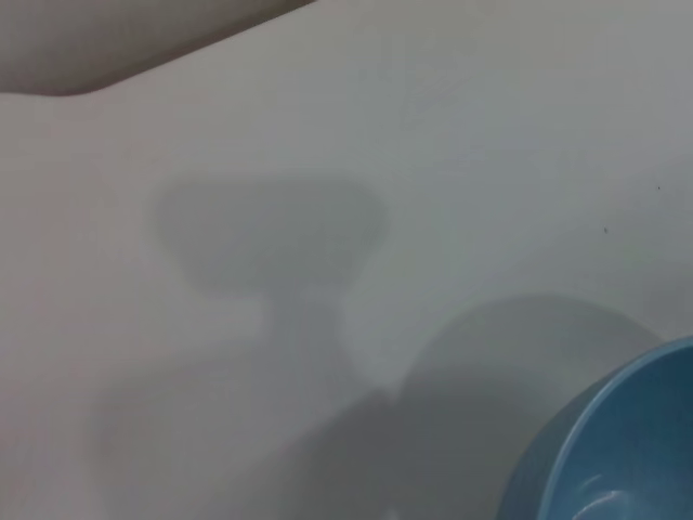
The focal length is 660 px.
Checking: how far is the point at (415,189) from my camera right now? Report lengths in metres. ~0.31 metres.
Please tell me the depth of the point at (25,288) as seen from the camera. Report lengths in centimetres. ~29 centimetres.
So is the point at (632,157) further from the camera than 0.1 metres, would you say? Yep.
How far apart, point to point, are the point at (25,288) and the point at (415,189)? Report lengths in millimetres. ~179 millimetres.
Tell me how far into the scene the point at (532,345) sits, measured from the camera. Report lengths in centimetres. ~29 centimetres.
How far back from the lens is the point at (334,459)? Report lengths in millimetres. ~269 millimetres.
